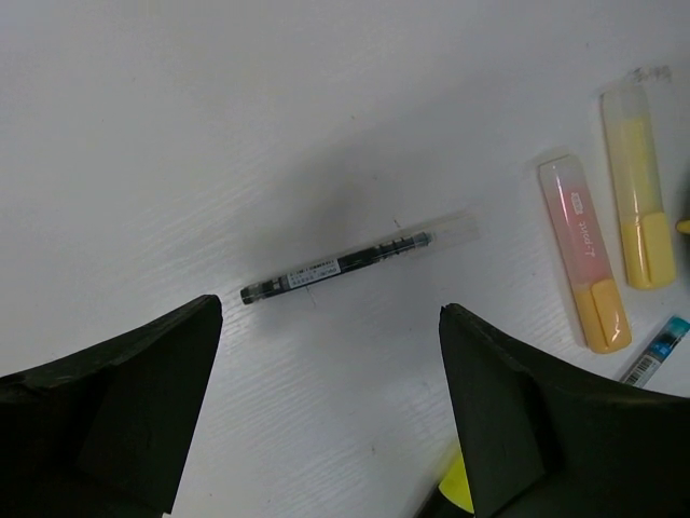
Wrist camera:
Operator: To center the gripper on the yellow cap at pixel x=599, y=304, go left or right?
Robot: Right
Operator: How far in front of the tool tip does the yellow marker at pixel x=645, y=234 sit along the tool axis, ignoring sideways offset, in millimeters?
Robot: 85 mm
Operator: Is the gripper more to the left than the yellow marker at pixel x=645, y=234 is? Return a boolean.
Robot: True
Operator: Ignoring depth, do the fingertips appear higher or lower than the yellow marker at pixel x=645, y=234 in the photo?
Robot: Lower
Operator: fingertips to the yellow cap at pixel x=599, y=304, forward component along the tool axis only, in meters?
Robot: 0.05 m
